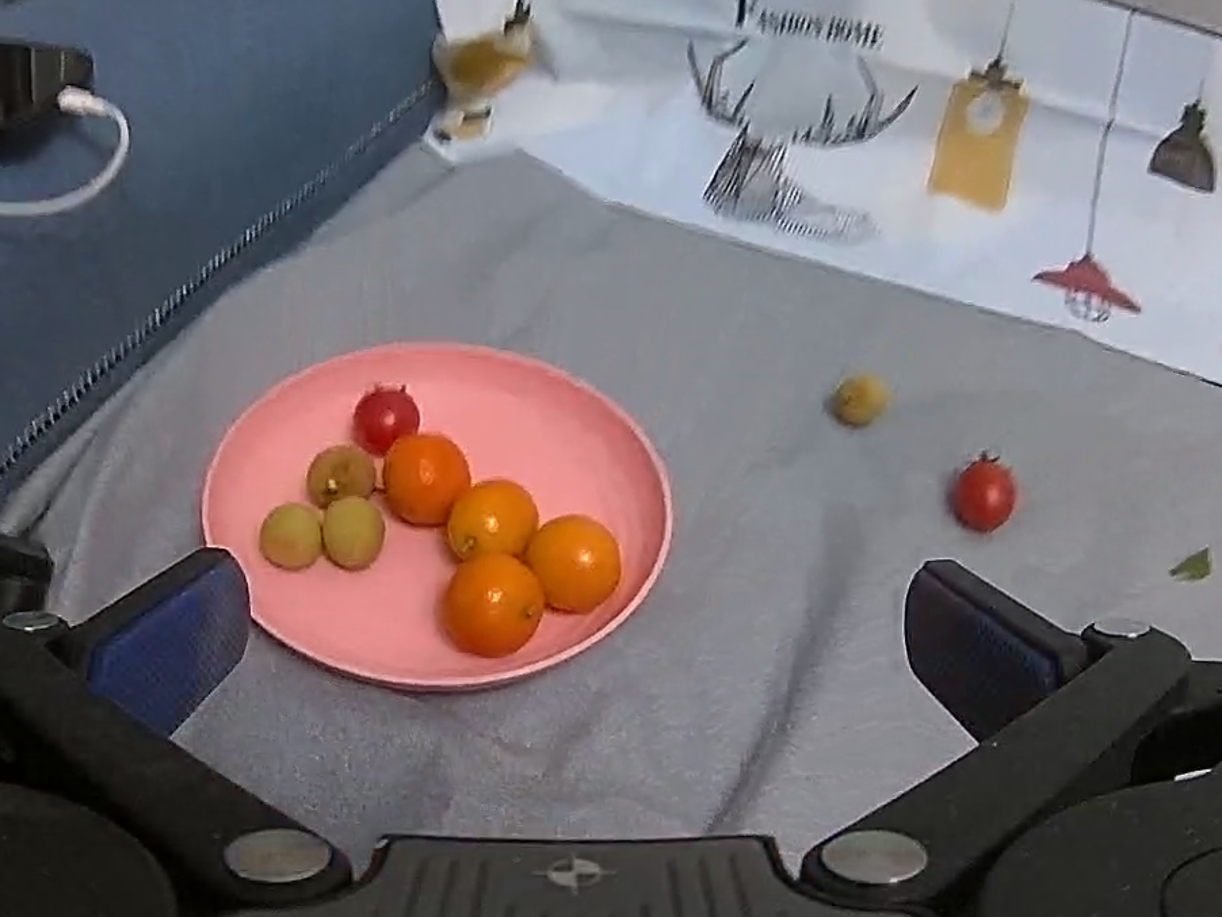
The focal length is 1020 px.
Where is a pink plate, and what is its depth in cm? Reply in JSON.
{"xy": [523, 423], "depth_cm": 48.6}
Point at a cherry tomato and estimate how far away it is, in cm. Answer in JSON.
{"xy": [982, 496], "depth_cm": 45.7}
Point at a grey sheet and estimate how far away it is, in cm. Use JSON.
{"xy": [757, 698], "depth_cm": 37.7}
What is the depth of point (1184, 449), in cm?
51.3
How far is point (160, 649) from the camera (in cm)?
10.4
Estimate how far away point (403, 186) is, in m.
0.670
